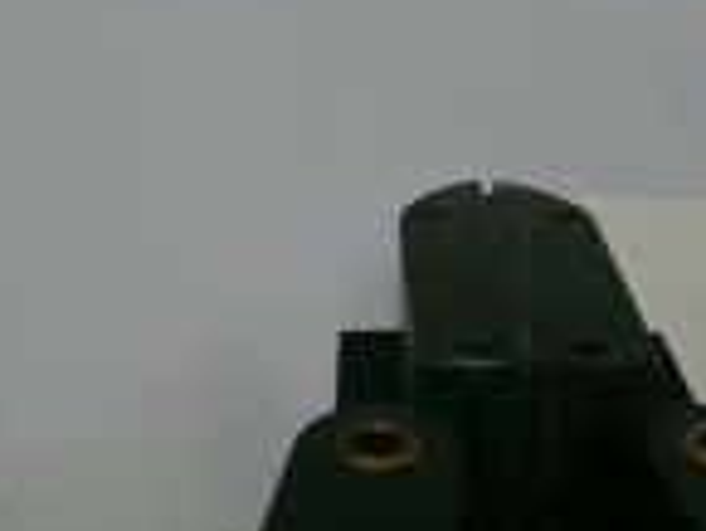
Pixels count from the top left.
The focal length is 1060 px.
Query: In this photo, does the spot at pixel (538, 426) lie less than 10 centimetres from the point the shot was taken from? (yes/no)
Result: Yes
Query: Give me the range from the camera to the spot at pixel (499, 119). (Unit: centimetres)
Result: I'd say 20.1 centimetres.
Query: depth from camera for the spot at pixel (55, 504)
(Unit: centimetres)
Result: Approximately 16.5 centimetres.
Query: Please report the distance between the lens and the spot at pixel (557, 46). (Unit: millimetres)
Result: Roughly 210 millimetres.
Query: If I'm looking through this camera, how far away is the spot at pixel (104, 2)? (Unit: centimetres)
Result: About 22.6 centimetres from the camera.
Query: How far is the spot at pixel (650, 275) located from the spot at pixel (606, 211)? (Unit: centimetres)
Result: ~1.3 centimetres
